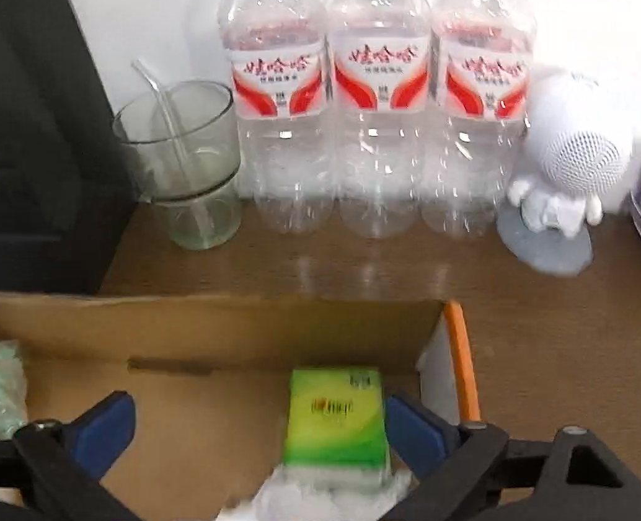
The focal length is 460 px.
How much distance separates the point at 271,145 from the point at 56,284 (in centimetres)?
19.7

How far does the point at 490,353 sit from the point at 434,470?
0.221 meters

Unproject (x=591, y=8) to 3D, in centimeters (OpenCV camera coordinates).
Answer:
(18.9, -17.2, 24.0)

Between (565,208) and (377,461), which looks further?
(565,208)

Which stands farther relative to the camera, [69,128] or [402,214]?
[402,214]

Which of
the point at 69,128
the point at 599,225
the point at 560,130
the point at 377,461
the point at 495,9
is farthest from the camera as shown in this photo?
the point at 599,225

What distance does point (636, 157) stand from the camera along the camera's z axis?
0.320 meters

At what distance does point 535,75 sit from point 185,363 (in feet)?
0.996

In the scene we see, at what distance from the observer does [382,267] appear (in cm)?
32.8

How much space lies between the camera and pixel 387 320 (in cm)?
23.0

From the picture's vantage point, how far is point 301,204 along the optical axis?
33.6 cm

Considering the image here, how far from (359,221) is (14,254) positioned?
265 mm

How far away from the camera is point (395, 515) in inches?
2.40

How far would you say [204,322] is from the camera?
0.239 meters

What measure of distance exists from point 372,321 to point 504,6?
0.647ft

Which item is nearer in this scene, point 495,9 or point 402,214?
point 495,9

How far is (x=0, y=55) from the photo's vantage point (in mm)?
199

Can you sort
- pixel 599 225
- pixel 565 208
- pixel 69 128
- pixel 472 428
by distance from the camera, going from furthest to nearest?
pixel 599 225
pixel 565 208
pixel 69 128
pixel 472 428

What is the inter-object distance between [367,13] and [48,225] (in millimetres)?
244

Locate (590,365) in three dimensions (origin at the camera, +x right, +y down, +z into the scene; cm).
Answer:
(18.3, 6.5, 26.4)

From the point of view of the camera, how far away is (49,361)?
10.90 inches

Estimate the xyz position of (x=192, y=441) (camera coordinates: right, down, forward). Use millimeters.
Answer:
(-72, 104, 242)

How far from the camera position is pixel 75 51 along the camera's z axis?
0.274 metres
